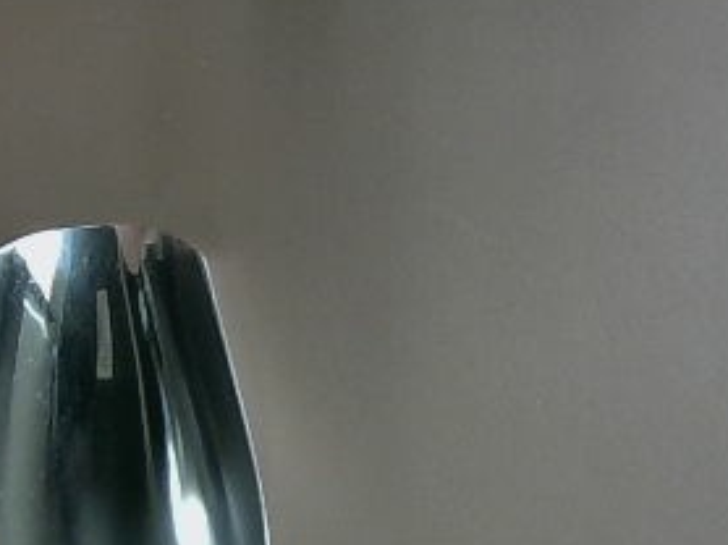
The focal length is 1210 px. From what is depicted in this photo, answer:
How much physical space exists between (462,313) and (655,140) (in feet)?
0.265

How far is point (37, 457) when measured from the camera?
343mm

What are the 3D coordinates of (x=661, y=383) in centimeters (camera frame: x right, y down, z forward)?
(9.1, 3.4, 37.3)

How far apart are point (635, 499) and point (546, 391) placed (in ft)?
0.140

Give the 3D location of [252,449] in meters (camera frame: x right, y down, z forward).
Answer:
(-0.034, 0.054, 0.369)

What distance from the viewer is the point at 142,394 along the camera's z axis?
34.8 centimetres

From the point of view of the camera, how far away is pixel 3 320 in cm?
34.8

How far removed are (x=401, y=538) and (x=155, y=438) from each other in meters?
0.082

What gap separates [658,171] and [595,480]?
0.097 meters

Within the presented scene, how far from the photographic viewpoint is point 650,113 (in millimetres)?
377

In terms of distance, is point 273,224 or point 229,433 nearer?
point 229,433

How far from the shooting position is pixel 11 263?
353mm

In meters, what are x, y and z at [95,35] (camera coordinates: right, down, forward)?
(-0.083, -0.073, 0.372)

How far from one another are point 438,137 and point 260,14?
2.64 inches

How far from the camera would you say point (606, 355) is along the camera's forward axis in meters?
0.373

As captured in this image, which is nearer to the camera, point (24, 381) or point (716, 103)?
point (24, 381)

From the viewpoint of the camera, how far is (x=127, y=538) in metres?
0.342

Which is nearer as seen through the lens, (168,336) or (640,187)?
(168,336)

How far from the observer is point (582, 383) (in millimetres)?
373

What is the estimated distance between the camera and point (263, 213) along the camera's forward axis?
0.372 m

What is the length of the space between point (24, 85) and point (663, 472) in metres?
0.229
